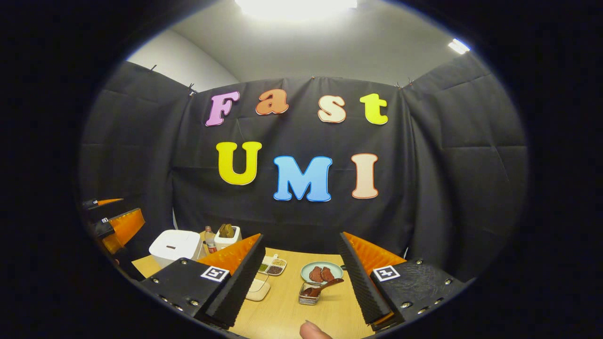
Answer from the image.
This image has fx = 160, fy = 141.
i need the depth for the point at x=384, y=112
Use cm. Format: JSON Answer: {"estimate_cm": 89.3}
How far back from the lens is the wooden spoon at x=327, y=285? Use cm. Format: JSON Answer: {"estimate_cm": 35.8}
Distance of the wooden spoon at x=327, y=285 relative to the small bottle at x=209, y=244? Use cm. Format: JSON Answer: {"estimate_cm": 60.0}
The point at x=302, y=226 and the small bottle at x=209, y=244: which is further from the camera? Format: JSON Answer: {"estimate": "point at x=302, y=226"}
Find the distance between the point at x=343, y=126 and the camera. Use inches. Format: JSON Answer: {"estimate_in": 35.4}
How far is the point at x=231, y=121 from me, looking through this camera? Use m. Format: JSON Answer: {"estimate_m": 0.914}
